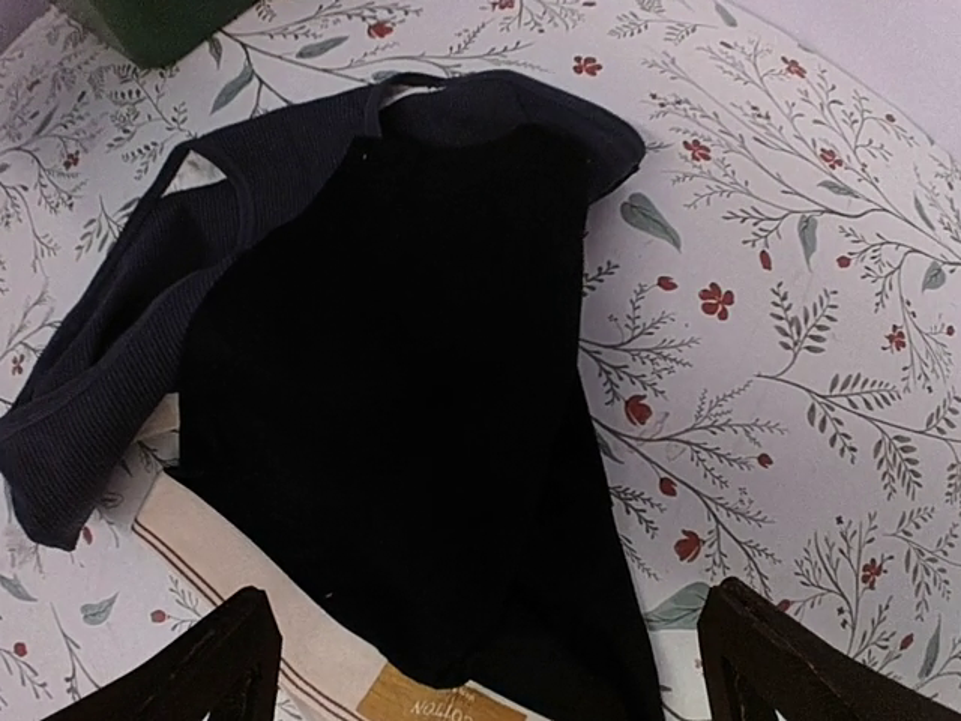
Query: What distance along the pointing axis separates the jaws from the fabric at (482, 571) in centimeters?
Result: That'd be 4.0 cm.
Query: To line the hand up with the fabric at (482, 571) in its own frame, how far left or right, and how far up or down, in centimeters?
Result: It's 0.1 cm to the left and 3.2 cm down.
